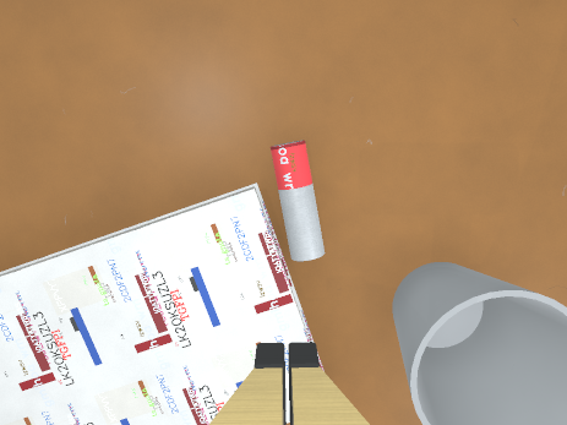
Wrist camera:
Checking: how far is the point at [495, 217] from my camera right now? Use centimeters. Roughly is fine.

29 centimeters.

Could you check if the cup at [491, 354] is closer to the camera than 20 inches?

Yes.

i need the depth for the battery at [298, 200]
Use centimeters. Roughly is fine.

27 centimeters.

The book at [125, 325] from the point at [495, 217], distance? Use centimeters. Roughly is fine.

24 centimeters.

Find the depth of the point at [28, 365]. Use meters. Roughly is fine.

0.28 meters.

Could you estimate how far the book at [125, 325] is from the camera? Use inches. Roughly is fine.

11 inches.

